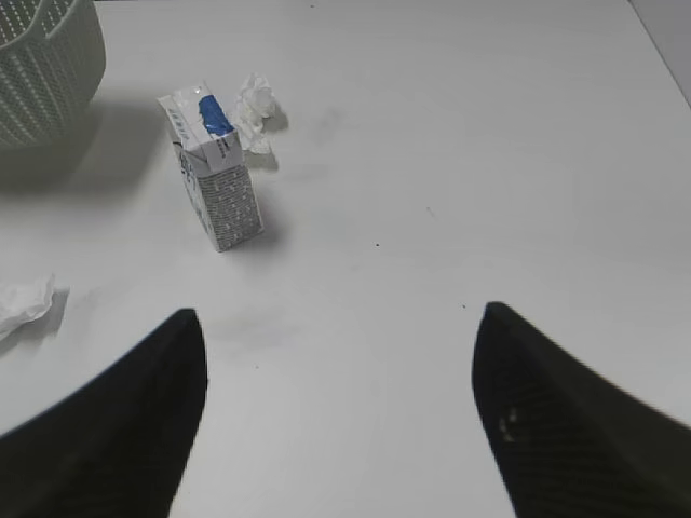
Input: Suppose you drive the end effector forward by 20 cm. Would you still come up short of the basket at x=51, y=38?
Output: yes
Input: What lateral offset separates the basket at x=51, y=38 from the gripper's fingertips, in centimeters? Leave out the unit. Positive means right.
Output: -19.6
